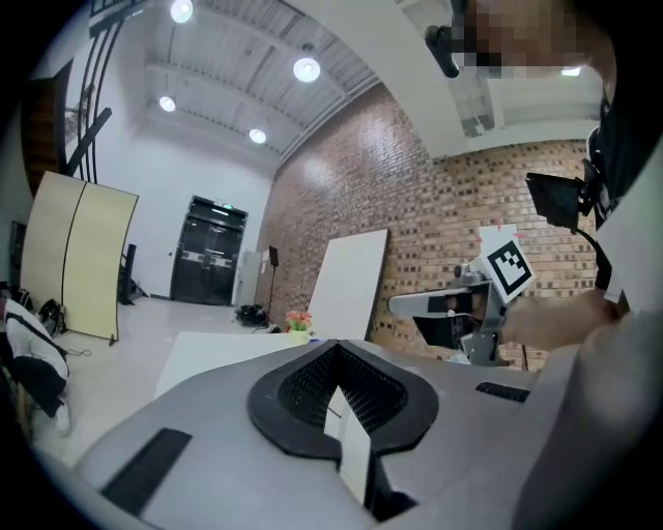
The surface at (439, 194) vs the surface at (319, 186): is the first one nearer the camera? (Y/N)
Y
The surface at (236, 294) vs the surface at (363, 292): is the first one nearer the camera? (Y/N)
N
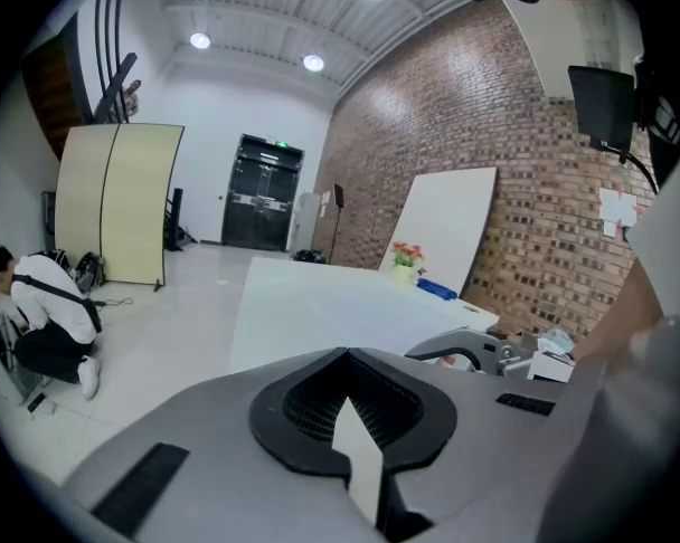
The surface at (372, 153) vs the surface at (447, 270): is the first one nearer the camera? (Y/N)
N
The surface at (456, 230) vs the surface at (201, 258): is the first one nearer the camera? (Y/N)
Y
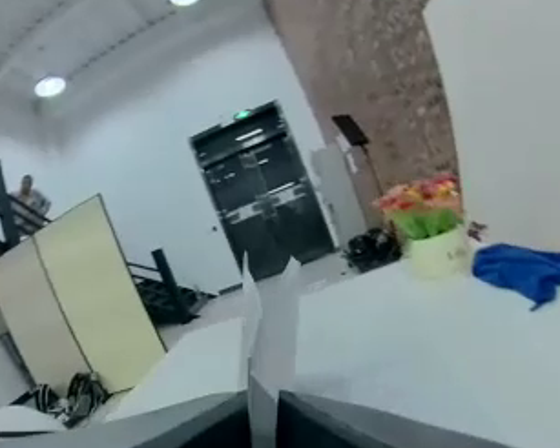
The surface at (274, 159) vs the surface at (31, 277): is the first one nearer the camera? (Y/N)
N
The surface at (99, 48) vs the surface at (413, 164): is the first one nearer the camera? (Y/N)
N
